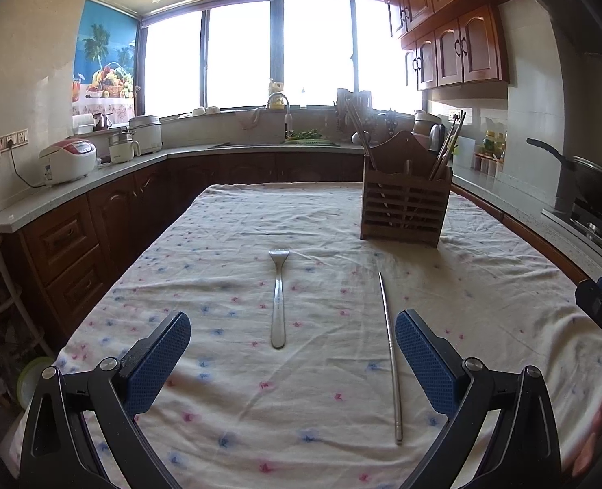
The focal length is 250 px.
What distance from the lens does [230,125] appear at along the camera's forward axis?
5.824ft

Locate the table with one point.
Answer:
(506, 258)

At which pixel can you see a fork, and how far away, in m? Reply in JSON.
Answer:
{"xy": [278, 298], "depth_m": 0.273}

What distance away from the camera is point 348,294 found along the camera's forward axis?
0.28 meters

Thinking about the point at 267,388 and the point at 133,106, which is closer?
the point at 267,388

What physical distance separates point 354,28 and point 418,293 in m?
2.32

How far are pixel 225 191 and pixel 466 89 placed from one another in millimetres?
1446

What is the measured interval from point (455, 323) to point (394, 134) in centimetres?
174.0

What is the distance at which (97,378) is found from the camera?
5.0 cm

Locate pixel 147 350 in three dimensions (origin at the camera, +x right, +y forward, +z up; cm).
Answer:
(-5.3, 7.1, -3.8)

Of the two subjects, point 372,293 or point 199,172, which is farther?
point 199,172

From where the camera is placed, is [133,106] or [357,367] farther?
[133,106]

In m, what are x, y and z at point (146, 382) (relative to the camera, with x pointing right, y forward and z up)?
(-0.052, 0.064, -0.048)

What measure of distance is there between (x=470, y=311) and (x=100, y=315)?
439mm

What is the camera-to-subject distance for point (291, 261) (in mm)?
345

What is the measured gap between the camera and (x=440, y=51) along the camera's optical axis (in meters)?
1.00

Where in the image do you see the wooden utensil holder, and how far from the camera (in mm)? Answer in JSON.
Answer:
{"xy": [405, 213], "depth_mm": 379}

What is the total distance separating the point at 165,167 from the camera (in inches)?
53.48

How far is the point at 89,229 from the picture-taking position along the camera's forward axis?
758mm

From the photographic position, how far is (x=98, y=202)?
2.643 feet
